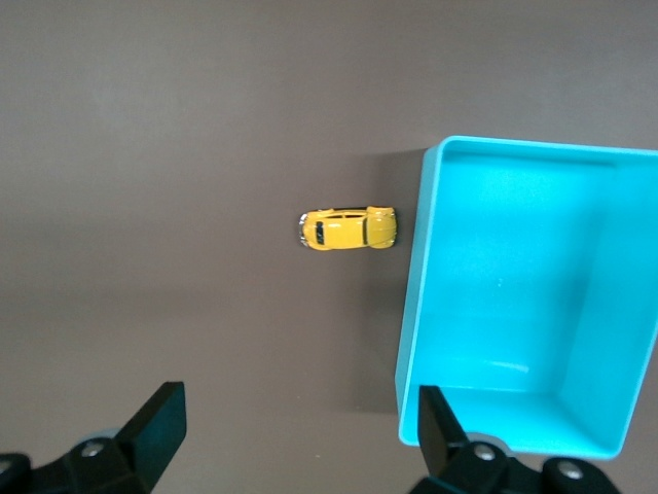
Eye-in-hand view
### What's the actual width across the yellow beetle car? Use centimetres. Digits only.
4.4

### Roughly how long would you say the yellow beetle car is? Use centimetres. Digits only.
11.1

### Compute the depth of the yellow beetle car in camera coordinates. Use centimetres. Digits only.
44.2

